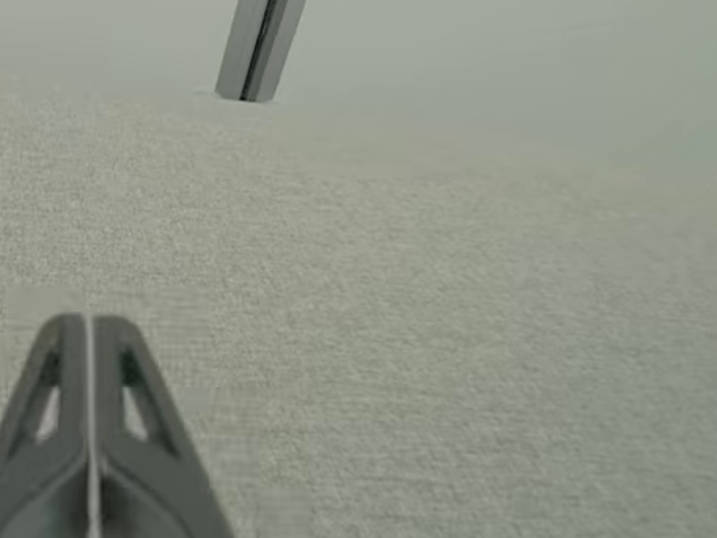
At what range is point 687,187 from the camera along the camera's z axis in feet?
1.81

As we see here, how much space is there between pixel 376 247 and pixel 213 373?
0.12m

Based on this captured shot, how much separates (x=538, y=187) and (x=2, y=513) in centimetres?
41.4

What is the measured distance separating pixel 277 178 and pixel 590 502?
0.620ft

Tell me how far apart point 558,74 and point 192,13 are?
1.359 feet

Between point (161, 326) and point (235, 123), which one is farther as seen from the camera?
point (235, 123)

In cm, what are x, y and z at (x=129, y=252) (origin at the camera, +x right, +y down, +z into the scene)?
(-8.2, -0.6, 27.6)

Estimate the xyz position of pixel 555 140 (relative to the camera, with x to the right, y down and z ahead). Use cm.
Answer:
(21.5, -14.6, 99.4)

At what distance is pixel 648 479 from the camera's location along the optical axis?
0.896 feet

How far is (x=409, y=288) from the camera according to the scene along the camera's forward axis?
0.32 meters

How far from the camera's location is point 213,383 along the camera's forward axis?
23.3 cm

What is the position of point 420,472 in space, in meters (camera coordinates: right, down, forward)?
(0.017, 0.059, 0.236)

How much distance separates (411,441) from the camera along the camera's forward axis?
24.6cm

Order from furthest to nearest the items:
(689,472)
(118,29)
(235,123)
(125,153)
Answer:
1. (118,29)
2. (235,123)
3. (125,153)
4. (689,472)

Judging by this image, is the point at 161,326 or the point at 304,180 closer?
the point at 161,326

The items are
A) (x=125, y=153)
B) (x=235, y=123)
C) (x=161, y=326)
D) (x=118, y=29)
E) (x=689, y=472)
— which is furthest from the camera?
(x=118, y=29)

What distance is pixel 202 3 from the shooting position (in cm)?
75.4

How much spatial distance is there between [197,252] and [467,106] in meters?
0.68

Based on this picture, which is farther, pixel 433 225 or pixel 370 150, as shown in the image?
pixel 370 150

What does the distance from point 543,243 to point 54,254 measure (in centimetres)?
22.8

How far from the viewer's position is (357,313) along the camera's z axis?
290 millimetres

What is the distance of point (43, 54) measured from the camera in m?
0.71

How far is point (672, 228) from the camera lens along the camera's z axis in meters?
0.46
